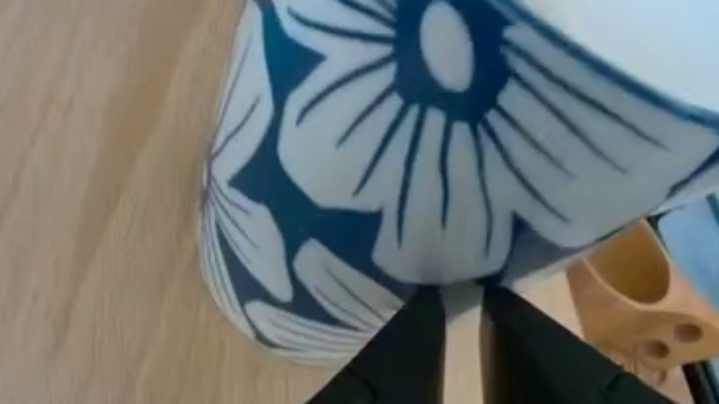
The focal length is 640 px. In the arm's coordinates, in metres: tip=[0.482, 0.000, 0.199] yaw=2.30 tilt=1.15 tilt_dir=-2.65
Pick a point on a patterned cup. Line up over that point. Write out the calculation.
Patterned cup: at (448, 93)
Going straight down, the gripper lands at: (455, 309)
Offset right in the picture ~ -0.023 m
Offset up in the picture ~ 0.006 m
Picture right, in the arm's axes = (cos(yaw), sin(yaw)) = (cos(2.30), sin(2.30)) = (-0.666, 0.746)
Picture up, in the arm's axes = (-sin(yaw), cos(yaw)) = (-0.746, -0.666)
Move = offset right * picture right + offset up * picture up = -0.023 * (-0.666, 0.746) + 0.006 * (-0.746, -0.666) = (0.011, -0.021) m
Target = tip + move = (0.482, 0.000) + (0.011, -0.021) = (0.493, -0.021) m
Distance to move = sqrt(0.011**2 + (-0.021)**2) = 0.024 m
Lined up to begin with (within 0.02 m)? 0.024 >= 0.02, so no
